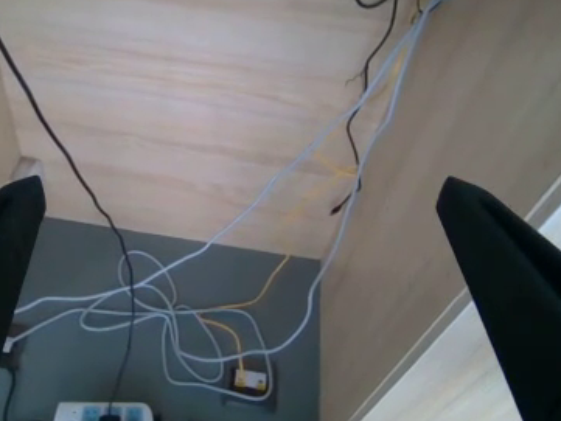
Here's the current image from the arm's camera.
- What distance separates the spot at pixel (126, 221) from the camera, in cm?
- Maybe 113.6 cm.
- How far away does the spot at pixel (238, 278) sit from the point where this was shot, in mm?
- Looks like 1139 mm.
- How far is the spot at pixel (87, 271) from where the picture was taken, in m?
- Estimated at 1.067 m.
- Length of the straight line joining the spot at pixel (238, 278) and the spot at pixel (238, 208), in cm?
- I'd say 16.2 cm.
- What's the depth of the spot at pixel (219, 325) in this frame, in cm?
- 106.4 cm or so.
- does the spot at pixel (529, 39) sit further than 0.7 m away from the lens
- no
